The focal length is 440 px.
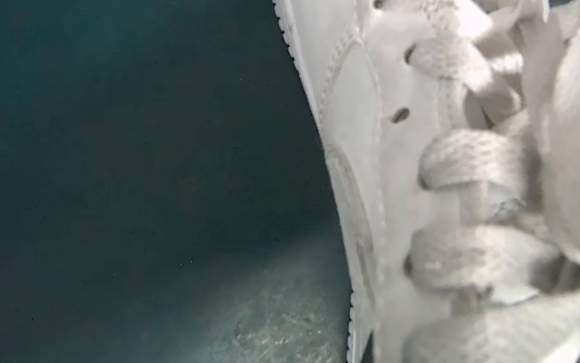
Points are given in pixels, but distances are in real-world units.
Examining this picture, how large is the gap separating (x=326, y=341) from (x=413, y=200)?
10.3 centimetres

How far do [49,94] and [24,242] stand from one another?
43mm

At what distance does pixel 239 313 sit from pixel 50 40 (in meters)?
0.103

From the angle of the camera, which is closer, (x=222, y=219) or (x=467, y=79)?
(x=467, y=79)

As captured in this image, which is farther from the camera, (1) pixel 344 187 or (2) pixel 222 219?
(2) pixel 222 219

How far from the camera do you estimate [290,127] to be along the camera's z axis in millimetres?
164

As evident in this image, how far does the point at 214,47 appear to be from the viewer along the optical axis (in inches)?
6.30

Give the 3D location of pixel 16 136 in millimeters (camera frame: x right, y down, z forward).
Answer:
(-80, -15, 161)

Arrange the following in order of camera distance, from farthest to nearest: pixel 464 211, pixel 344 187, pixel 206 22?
pixel 206 22, pixel 344 187, pixel 464 211

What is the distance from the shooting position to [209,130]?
16.3cm

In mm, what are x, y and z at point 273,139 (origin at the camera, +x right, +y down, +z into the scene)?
(-5, -15, 165)

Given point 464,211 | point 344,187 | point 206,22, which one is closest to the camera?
point 464,211

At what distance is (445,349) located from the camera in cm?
6.9

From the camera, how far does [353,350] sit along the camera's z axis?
0.154m

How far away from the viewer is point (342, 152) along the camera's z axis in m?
0.106

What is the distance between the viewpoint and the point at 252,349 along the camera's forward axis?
0.173m

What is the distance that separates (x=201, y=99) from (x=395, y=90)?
86mm

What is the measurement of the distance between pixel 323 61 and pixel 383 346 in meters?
0.070

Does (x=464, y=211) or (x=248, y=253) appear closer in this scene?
(x=464, y=211)

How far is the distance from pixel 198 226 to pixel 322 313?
5.3 centimetres

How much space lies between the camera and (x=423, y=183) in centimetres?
8.5

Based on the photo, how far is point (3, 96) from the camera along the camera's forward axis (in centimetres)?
16.0

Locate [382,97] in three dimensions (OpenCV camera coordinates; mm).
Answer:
(21, -18, 96)
